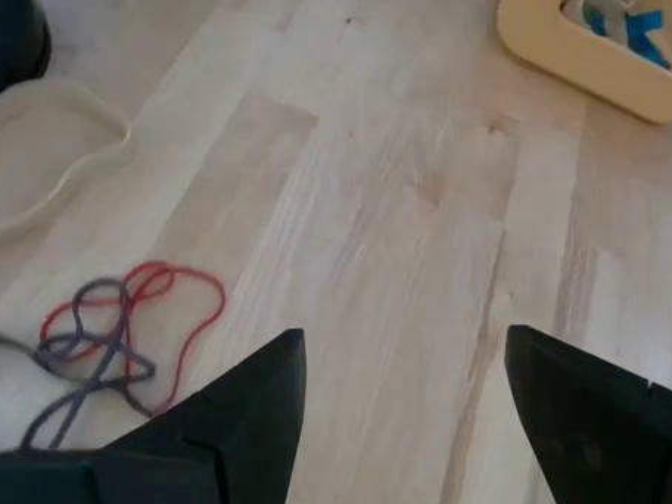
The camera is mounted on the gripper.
<question>Is the yellow bin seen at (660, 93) less than 60 cm away from the gripper tips or not? Reply YES or NO.</question>
<answer>YES.</answer>
